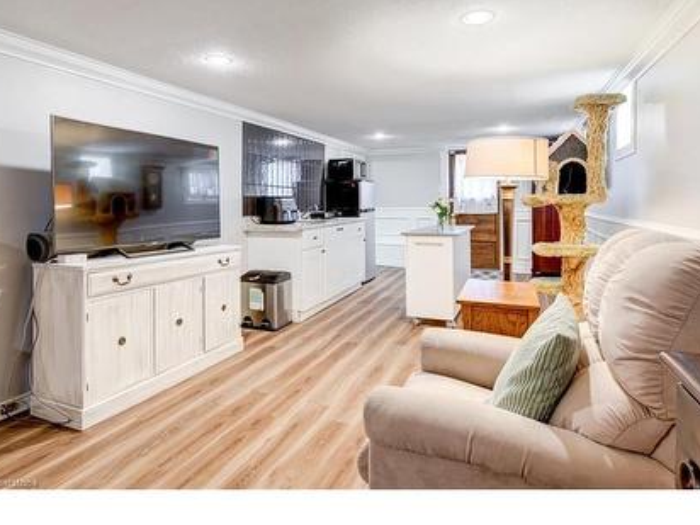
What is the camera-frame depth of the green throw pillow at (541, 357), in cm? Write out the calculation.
Opposite edges: (568, 297), (502, 409)
Real size across the view ≈ 37.4 cm
Size in pixels = √((568 - 502)² + (409 - 297)²) = 130 px
Focal length ≈ 410 px
Depth = focal length × real size / size in pixels = 410 × 37.4 / 130 = 118.0 cm
